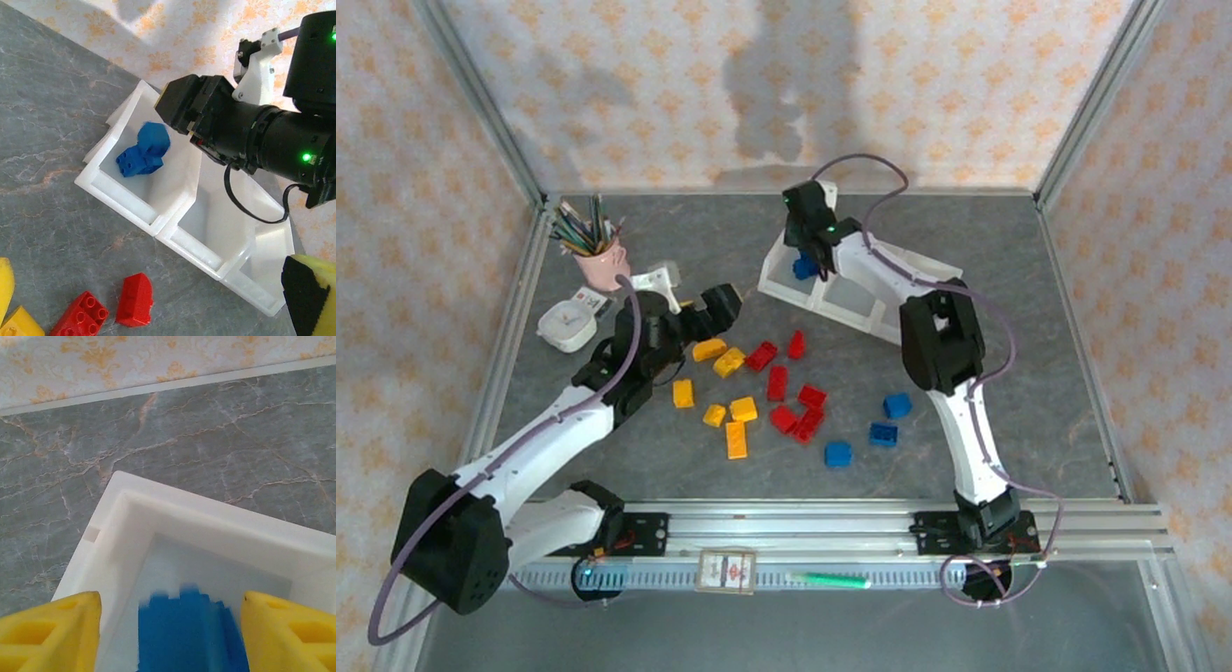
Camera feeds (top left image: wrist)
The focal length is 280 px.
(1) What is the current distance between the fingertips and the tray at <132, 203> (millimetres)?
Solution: 232 mm
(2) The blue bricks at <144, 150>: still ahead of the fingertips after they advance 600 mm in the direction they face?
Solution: No
